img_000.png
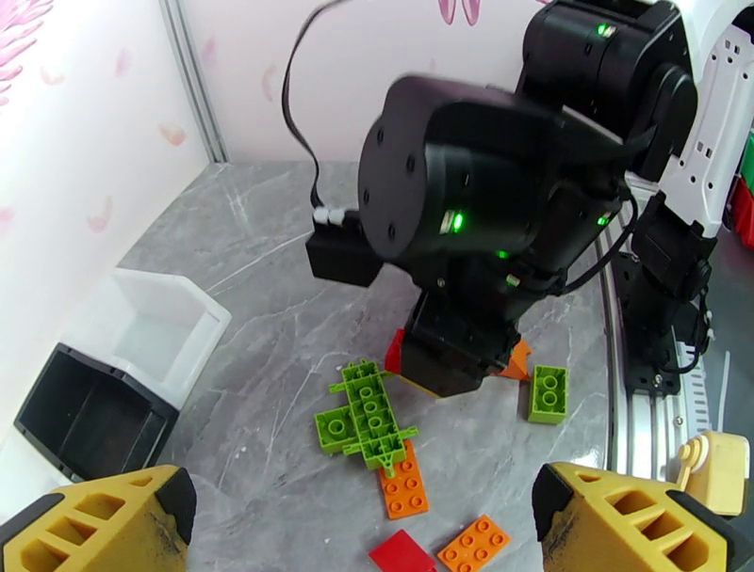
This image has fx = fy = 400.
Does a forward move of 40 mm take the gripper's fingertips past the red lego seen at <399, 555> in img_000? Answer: No.
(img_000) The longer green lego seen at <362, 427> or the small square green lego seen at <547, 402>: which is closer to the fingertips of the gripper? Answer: The longer green lego.
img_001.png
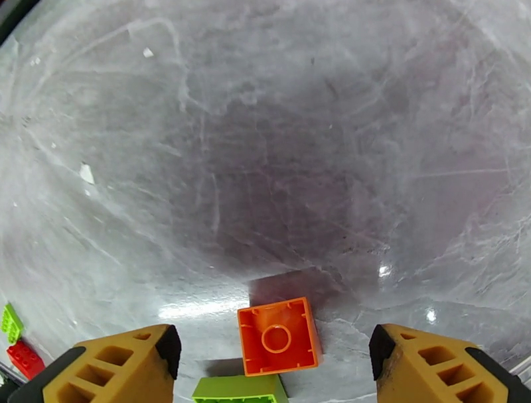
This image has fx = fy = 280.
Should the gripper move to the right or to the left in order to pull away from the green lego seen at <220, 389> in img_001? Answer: Right.
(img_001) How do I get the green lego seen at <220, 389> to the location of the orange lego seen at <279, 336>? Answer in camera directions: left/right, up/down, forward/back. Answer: Right 31 mm, up 44 mm, back 13 mm.
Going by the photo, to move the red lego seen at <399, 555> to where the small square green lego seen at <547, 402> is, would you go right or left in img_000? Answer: Right.
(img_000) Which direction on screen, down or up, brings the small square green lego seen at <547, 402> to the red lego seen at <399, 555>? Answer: Down.
